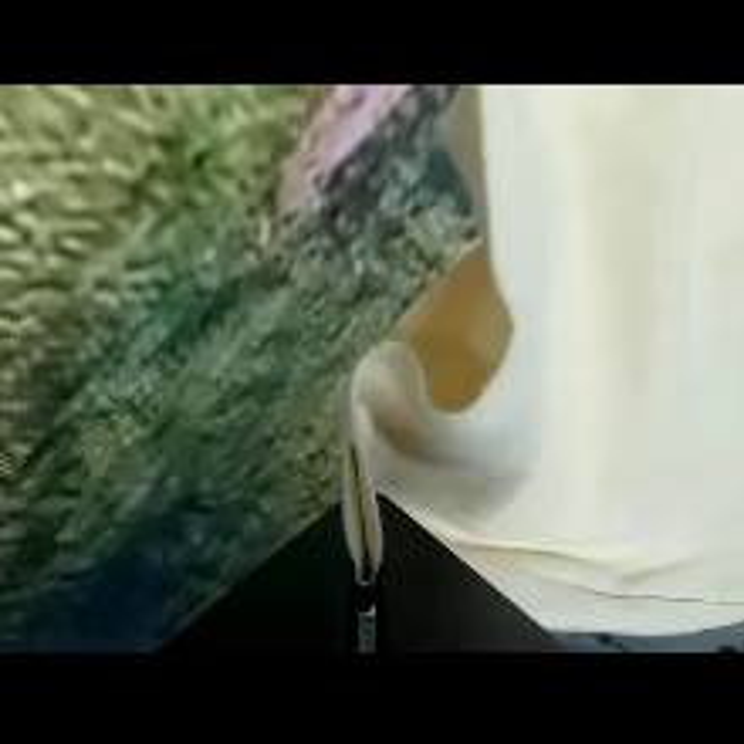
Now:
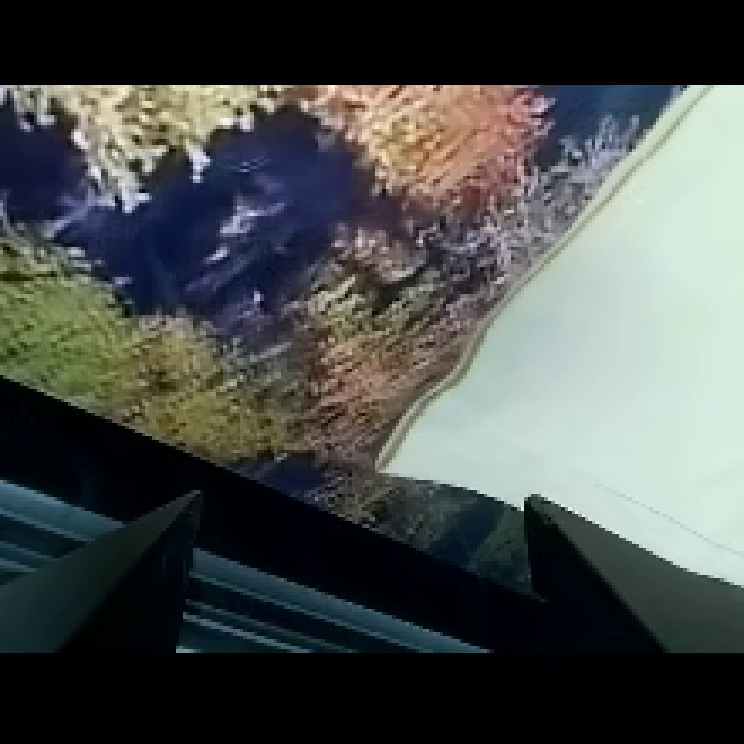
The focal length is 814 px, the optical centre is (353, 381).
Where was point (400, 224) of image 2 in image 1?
moved
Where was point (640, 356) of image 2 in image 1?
[593, 307]
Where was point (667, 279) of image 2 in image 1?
[610, 197]
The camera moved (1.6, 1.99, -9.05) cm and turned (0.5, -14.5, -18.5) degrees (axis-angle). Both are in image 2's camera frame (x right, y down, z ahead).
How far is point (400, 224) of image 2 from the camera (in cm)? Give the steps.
Match in image 1: it moved, so can't triangulate
Estimated depth ≈ 22.9 cm
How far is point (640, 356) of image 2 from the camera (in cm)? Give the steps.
Match in image 1: (593, 307)
Lens distortion: small
Without the rotation = (593, 307) rotated by (-0.5, 14.5, 18.5) degrees = (849, 431)
Disparity in x = 849 − 640 = 209 px
Pixels from centre = 849 − 353 = 496 px
Depth = (focal length × move right − pixels from centre × move ahead) / disparity = (814 × 1.6 − 496 × (-9.05)) / 209 = (1302.4 − (-4488.8)) / 209 = 5791.2 / 209 = 27.7 cm
